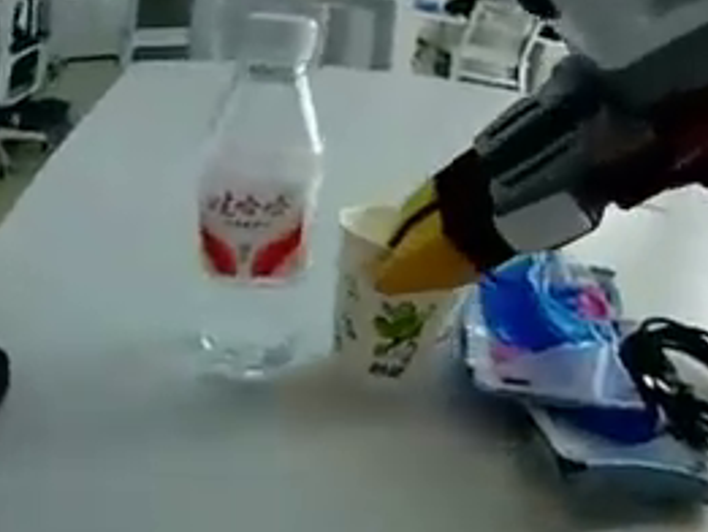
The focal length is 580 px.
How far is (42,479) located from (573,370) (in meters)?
0.261

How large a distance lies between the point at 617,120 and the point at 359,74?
3.042 feet

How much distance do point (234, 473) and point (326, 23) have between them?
1.109m

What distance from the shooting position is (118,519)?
0.683ft

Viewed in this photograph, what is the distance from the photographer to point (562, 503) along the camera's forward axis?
0.238m

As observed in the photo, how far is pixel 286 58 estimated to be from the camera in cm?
22.3

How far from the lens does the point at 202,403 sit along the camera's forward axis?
274 mm

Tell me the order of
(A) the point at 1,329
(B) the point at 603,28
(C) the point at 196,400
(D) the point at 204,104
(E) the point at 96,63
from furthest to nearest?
1. (E) the point at 96,63
2. (D) the point at 204,104
3. (A) the point at 1,329
4. (C) the point at 196,400
5. (B) the point at 603,28

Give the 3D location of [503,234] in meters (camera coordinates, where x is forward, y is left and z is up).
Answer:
(0.200, -0.052, 0.012)

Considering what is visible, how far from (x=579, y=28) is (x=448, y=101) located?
815 millimetres

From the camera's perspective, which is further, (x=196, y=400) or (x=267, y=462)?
(x=196, y=400)

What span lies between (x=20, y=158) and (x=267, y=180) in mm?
2989

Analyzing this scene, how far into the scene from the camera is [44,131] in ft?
9.225

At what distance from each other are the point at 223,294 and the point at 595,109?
6.96 inches

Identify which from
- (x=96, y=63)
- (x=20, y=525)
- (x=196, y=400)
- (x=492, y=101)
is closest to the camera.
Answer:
(x=20, y=525)

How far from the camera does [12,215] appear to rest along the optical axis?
0.434 m

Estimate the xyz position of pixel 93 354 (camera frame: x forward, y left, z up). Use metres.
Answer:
(0.296, 0.147, -0.041)

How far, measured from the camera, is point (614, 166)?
0.571 ft

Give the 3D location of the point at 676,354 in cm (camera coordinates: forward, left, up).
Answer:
(36.7, -23.3, -5.7)

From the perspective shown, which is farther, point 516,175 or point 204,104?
point 204,104

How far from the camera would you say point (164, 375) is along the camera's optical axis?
0.942 ft

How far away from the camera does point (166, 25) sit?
252.5 centimetres

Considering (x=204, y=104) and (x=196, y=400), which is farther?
(x=204, y=104)
